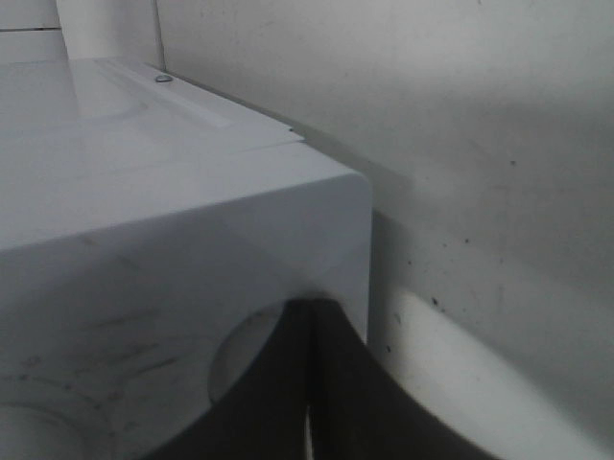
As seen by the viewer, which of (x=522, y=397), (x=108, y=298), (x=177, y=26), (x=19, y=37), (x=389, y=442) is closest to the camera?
(x=389, y=442)

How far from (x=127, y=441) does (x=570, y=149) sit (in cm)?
10.7

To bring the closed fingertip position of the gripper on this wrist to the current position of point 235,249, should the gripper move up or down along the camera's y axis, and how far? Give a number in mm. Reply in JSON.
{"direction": "up", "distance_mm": 23}

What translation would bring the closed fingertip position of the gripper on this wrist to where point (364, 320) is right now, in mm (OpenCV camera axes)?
(15, -2, 10)

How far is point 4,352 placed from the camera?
0.084m

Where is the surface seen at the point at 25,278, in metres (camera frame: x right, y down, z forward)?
(-0.048, 0.011, 0.082)

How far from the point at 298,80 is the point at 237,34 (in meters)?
0.057

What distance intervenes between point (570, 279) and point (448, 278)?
1.34 inches

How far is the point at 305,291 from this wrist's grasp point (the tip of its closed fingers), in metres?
0.013

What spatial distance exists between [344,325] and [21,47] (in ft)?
2.763

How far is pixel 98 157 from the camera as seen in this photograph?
12.3 centimetres

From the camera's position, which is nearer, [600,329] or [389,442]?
[389,442]

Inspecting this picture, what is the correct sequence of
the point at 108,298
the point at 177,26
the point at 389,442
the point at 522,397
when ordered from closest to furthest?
the point at 389,442 < the point at 108,298 < the point at 522,397 < the point at 177,26

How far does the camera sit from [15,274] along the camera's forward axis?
0.081m

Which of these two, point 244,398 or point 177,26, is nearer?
point 244,398

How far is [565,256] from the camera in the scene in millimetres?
97

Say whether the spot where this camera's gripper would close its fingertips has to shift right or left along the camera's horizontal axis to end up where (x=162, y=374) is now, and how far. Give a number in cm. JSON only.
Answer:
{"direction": "left", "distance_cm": 3.1}

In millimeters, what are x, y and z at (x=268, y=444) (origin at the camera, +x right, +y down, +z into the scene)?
(-5, 30, 63)

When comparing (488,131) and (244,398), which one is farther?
(488,131)

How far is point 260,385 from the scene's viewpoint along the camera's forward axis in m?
0.079

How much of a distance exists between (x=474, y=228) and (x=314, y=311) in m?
0.044

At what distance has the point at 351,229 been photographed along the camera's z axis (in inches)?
4.63

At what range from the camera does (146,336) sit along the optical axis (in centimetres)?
9.7

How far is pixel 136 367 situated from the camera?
0.323 ft

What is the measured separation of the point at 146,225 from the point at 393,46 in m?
0.080

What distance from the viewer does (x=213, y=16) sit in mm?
234

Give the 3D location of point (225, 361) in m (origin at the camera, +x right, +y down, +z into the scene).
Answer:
(-0.018, 0.034, 0.110)
